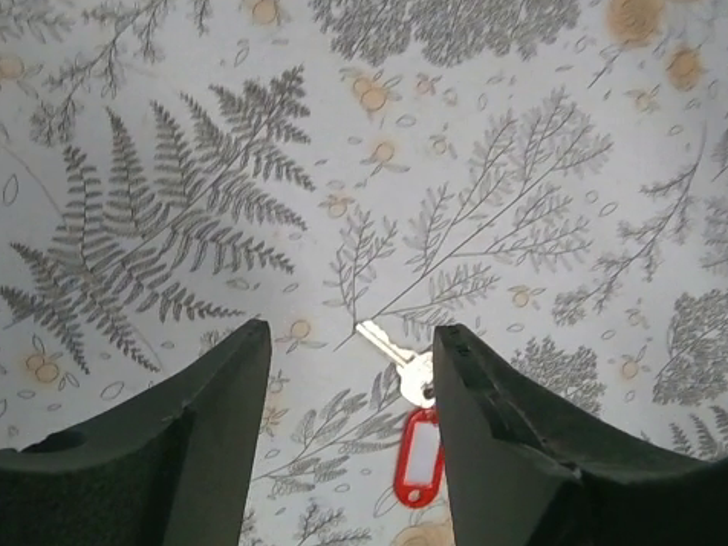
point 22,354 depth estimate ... 24.3 cm
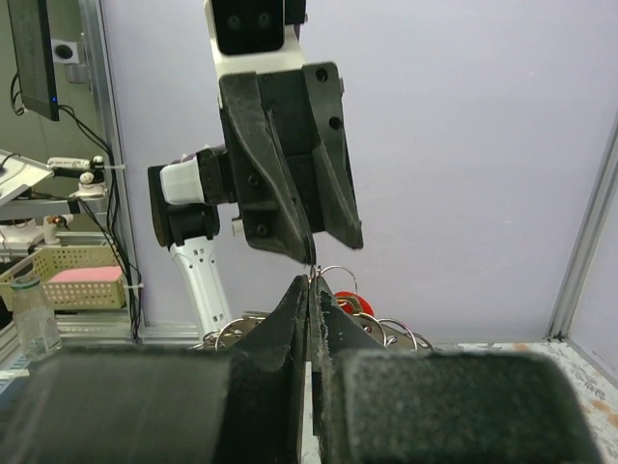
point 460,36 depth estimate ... 69.2 cm
